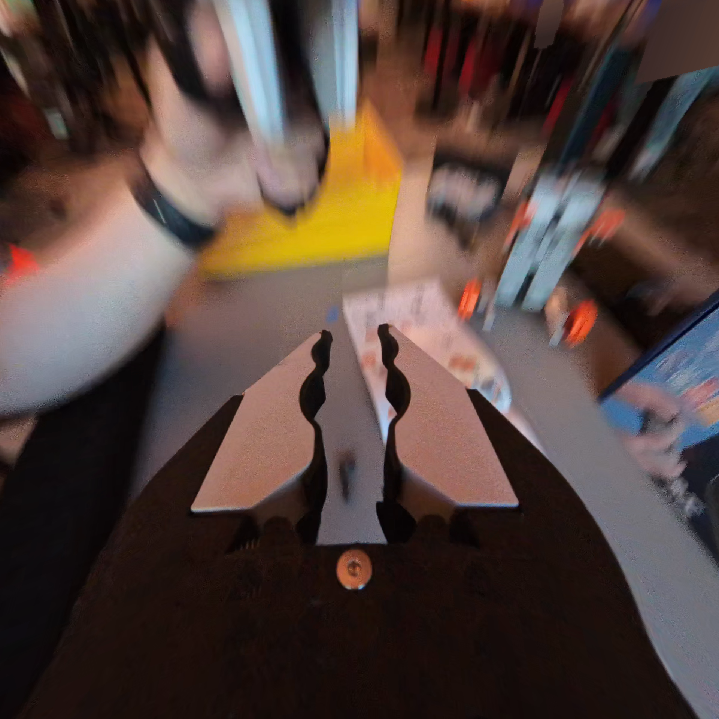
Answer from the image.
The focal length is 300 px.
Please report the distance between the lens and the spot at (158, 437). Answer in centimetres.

That's 28.1 cm.

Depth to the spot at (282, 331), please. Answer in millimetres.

The camera is 354 mm from the spot at (282, 331).

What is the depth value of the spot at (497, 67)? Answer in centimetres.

Roughly 286.0 cm.

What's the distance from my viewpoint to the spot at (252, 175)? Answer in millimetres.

That's 197 mm.

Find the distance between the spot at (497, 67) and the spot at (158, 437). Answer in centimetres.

About 411.9 cm, straight-line.

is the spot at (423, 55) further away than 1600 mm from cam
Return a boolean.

True

